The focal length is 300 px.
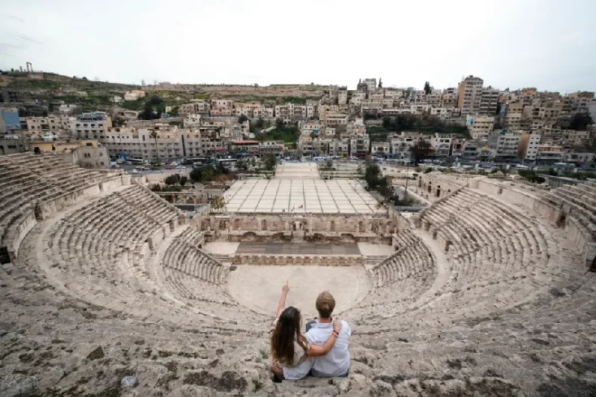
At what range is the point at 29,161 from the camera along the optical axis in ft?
54.1

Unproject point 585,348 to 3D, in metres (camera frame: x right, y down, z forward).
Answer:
(4.65, 2.43, 4.85)

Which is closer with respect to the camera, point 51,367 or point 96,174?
point 51,367

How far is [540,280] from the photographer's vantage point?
29.0ft

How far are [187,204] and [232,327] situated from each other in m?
21.7

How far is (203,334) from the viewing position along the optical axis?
5934 millimetres

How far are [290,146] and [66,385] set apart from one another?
203ft

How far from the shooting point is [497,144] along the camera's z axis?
54.8 meters

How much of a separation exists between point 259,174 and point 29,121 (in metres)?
40.1

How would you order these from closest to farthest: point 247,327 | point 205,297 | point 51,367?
1. point 51,367
2. point 247,327
3. point 205,297

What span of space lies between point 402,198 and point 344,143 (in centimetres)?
3059

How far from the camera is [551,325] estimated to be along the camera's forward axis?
5848 millimetres

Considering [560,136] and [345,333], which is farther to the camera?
[560,136]

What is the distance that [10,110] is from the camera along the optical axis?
46.6m

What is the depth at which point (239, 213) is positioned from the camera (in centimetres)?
2298

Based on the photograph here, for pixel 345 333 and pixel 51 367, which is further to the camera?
pixel 51 367

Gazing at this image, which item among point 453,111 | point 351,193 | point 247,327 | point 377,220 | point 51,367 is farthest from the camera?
point 453,111

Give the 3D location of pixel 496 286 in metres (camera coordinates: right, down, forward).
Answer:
(6.10, 2.72, 9.20)

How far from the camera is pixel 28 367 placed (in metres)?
4.27

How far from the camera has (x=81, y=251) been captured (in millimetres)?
11172

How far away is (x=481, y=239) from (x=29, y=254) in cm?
1796

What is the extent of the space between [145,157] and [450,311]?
50.7 metres

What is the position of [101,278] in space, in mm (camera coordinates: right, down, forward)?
(-6061, 2474, 9219)
